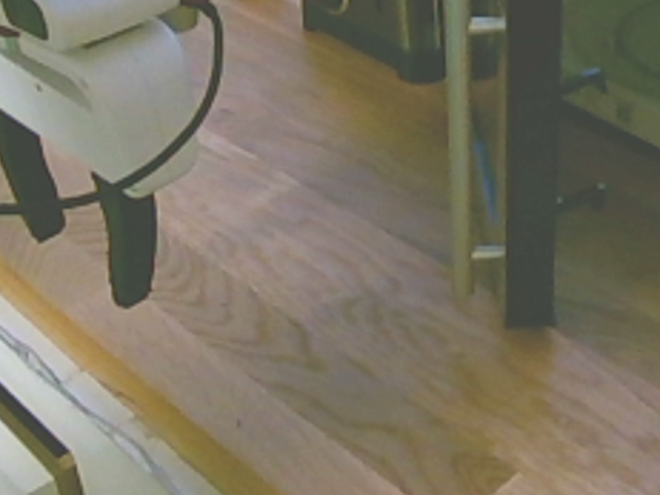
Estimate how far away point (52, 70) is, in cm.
53.2
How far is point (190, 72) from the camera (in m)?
0.52
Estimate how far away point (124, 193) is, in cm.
55.6
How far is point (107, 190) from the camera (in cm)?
55.4
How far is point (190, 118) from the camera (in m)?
0.52
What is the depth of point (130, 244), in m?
0.58
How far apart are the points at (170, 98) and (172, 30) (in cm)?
3.2
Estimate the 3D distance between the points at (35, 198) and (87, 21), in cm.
20.2
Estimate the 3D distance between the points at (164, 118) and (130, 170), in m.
0.03
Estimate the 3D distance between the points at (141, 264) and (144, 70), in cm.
14.0
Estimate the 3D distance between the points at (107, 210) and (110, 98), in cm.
9.6
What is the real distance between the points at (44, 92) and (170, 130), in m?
0.08
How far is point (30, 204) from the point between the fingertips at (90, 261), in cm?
4.8
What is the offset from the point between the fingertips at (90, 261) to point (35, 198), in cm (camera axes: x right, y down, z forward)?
-3.3, -3.5, 0.6
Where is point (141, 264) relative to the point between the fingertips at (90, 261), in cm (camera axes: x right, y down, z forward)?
4.1, -0.4, -3.9
